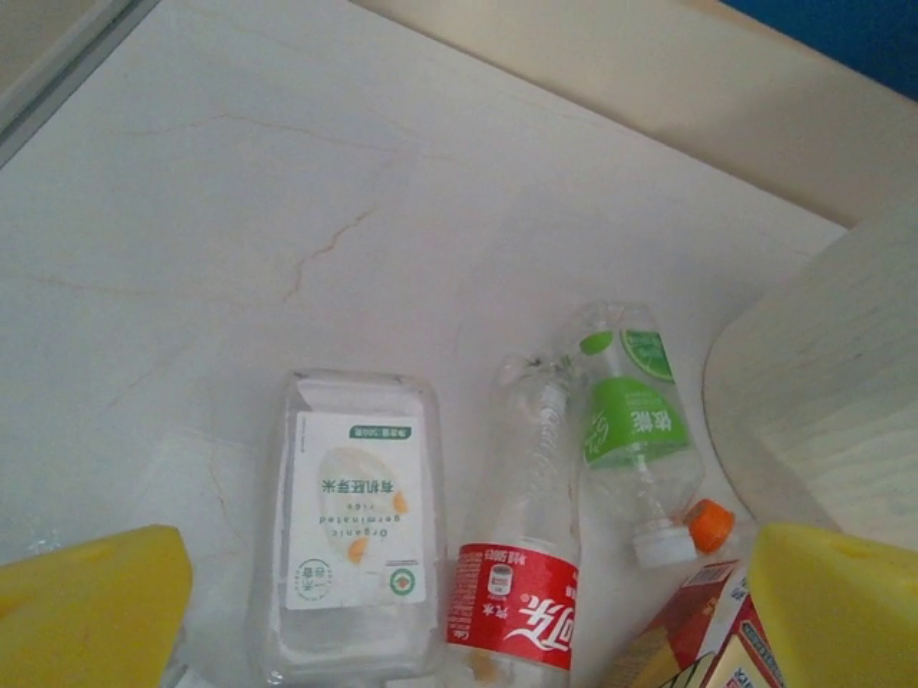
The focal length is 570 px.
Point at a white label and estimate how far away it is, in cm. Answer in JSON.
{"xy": [355, 552], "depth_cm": 24.9}
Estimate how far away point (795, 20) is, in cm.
44.3
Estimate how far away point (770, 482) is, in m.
0.36
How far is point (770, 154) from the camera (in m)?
0.54
